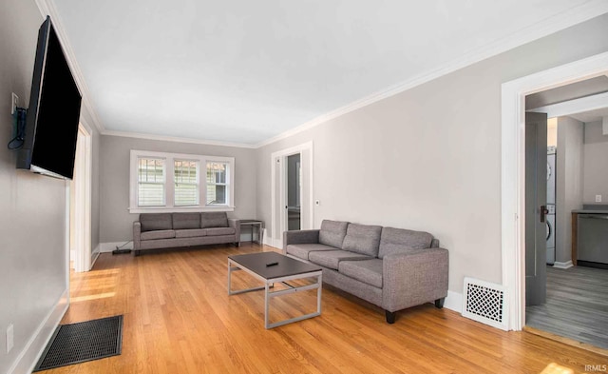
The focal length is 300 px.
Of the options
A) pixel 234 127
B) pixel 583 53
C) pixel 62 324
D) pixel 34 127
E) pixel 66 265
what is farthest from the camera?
pixel 234 127

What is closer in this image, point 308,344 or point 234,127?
point 308,344

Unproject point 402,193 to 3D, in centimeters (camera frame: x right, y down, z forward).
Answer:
(120, 8, 372)

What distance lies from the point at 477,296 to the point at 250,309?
86.6 inches

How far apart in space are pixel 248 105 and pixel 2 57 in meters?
3.07

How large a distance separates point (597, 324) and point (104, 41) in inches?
199

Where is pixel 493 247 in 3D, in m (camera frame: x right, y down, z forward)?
(1.74, 0.56, 2.79)

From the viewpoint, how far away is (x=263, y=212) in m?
7.46

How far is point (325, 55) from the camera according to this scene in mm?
2951

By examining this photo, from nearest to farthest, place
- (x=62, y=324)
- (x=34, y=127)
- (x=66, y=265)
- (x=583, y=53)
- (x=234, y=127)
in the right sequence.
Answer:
(x=34, y=127), (x=583, y=53), (x=62, y=324), (x=66, y=265), (x=234, y=127)

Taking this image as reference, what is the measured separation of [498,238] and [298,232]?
2.64 m

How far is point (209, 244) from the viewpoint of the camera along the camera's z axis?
664 cm

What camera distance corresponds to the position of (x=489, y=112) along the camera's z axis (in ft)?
9.32

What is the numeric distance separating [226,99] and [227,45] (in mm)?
1559

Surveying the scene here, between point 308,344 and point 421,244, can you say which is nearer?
point 308,344

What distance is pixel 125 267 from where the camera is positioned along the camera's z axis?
4.92 meters

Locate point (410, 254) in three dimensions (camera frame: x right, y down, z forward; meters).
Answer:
(1.01, 0.64, 2.88)

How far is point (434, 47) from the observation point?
2.80 m

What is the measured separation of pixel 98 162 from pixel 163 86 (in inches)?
132

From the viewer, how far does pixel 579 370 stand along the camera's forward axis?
201 centimetres

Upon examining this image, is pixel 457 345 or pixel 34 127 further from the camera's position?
pixel 457 345

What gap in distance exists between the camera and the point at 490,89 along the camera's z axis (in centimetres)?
284

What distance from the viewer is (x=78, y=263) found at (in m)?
4.61
